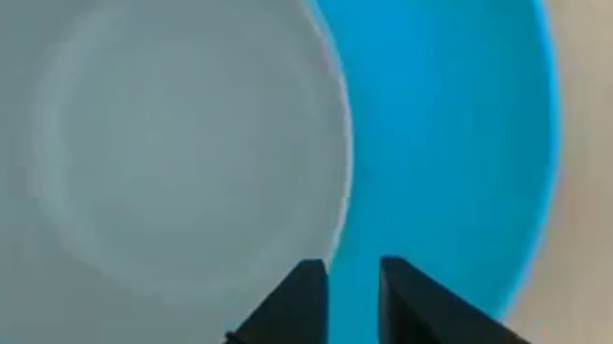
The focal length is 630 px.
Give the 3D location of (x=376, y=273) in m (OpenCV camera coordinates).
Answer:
(0.026, 0.038, 0.236)

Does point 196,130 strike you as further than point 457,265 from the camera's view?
Yes

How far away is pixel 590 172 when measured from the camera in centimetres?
23.0

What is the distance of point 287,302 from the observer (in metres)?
0.085

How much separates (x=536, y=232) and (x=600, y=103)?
0.201ft

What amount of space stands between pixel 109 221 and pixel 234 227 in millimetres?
54

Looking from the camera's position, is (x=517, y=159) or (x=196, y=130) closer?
(x=517, y=159)

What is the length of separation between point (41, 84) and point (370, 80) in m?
0.130

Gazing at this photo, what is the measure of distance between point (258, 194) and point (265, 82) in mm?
43

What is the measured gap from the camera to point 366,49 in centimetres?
23.3

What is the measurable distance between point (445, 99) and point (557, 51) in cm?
4.6

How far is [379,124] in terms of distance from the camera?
0.236 meters

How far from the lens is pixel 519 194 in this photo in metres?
0.208

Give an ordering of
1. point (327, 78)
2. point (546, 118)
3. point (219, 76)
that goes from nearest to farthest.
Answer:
point (546, 118) → point (327, 78) → point (219, 76)

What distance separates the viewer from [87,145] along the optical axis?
0.255 metres

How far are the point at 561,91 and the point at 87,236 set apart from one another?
0.636 ft

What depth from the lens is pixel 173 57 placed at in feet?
0.809

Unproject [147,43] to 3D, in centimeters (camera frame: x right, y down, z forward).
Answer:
(-6.3, -5.1, 24.7)

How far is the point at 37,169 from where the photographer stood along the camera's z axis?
9.92 inches

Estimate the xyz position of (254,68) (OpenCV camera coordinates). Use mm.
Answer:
(-20, -39, 239)

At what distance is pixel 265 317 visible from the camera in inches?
3.13

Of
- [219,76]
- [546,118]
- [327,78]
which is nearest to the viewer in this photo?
[546,118]

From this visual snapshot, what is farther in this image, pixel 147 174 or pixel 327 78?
pixel 147 174
